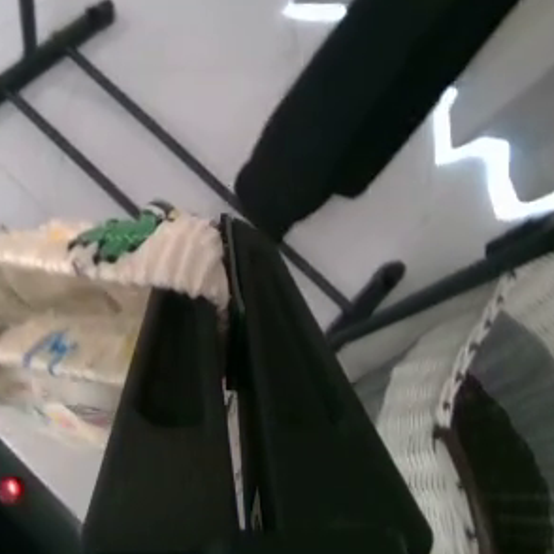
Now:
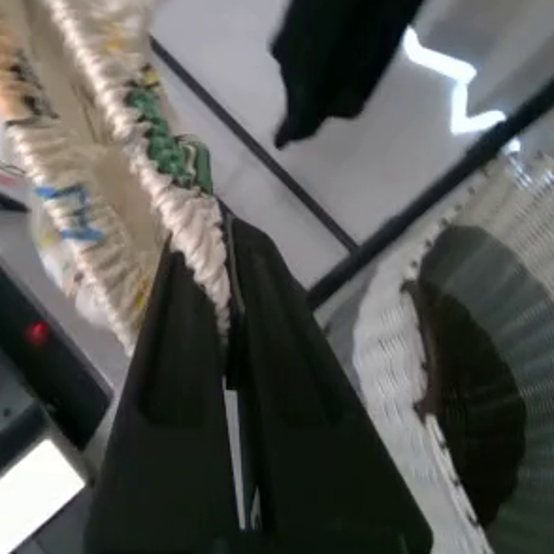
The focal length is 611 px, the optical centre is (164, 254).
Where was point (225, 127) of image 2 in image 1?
[198, 179]
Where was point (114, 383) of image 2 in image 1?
hidden
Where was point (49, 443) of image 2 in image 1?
out of view
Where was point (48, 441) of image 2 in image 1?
out of view
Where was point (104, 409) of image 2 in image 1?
out of view
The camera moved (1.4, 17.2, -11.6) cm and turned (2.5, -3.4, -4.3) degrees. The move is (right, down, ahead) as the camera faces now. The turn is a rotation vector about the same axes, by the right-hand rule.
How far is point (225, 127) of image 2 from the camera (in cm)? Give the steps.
Same point in image 1: (198, 179)
Lens distortion: small
Without the rotation = (198, 179) rotated by (-2.5, 3.4, 4.3) degrees = (239, 210)
Shift in y = 210 − 127 = 83 px
Pixels from centre = 210 − 254 = -44 px
Depth = (focal length × move down − pixels from centre × move ahead) ÷ shift = (611 × 17.2 − (-44) × (-11.6)) ÷ 83 = (10509.2 − 510.4) ÷ 83 = 9998.8 ÷ 83 = 120.5 cm
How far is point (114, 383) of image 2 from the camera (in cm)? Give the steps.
Same point in image 1: hidden, so can't triangulate
Depth by eye ≈ 77.5 cm
